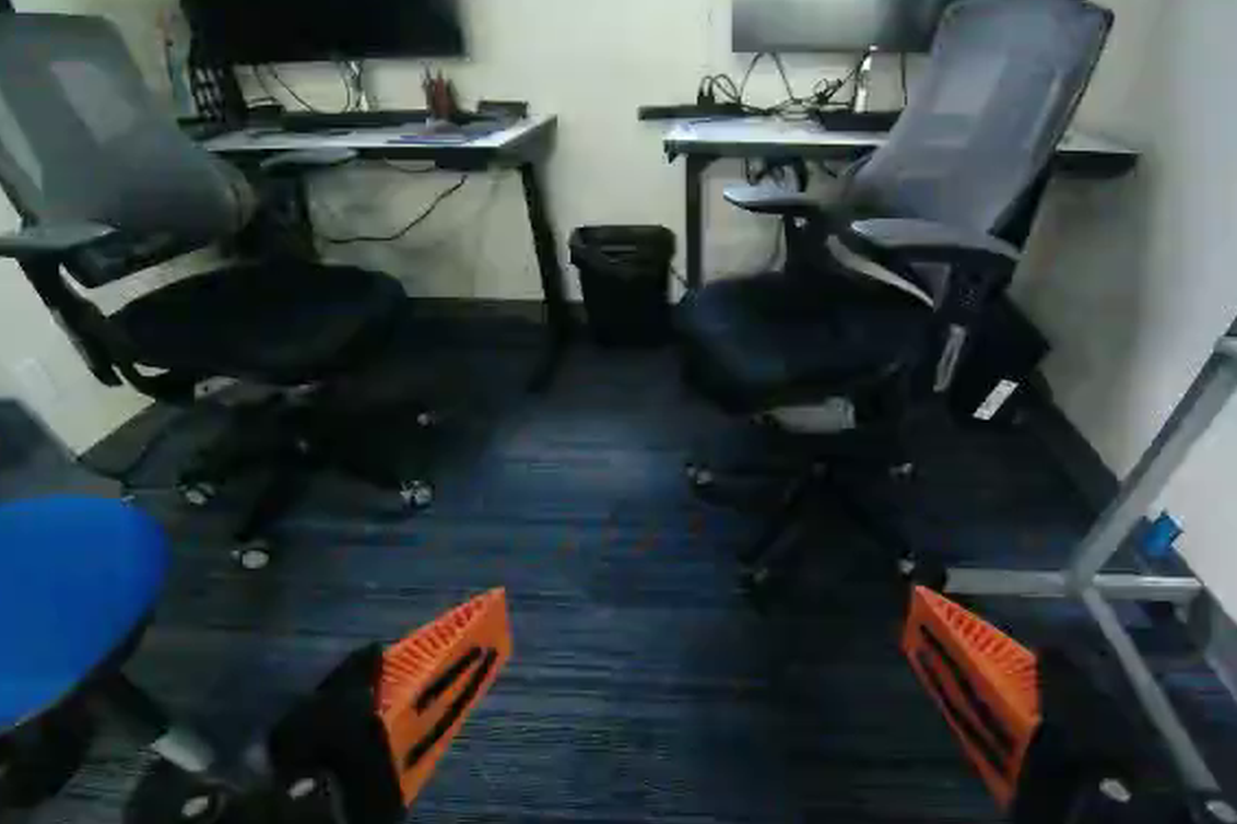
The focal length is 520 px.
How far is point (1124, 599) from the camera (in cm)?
120.6
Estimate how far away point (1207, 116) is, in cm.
112.2
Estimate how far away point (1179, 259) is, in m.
1.208
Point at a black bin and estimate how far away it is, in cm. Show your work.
Position in the image: (626, 280)
Edges: (621, 226), (621, 344)
Apparent size = 344 - 226 = 118 px
Actual size: about 42.7 cm
Distance from the camera = focal length * actual size / apparent size = 520 * 42.7 / 118 = 188.2 cm
